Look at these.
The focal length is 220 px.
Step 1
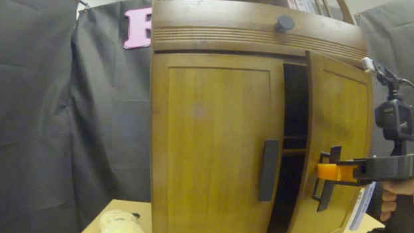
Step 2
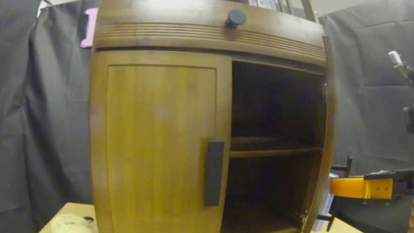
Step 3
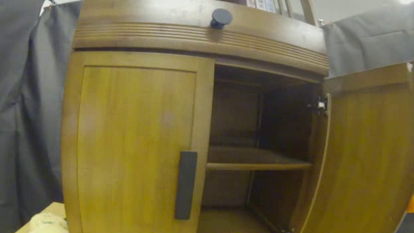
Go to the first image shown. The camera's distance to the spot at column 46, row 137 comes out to 97.7 cm.
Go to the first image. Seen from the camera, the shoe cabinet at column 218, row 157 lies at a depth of 45.0 cm.
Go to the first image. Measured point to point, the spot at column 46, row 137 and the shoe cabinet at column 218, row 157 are 109.2 cm apart.
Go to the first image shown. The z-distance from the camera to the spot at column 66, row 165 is 110.8 cm.
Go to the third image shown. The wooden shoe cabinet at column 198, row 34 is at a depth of 39.5 cm.
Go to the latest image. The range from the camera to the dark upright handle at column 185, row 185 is 36.0 cm.
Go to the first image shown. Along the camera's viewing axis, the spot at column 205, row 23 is 43.9 cm out.
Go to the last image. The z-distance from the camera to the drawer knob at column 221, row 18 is 36.9 cm.
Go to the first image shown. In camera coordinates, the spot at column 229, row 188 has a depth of 45.6 cm.
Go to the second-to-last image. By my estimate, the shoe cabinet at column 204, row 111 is 43.0 cm from the camera.
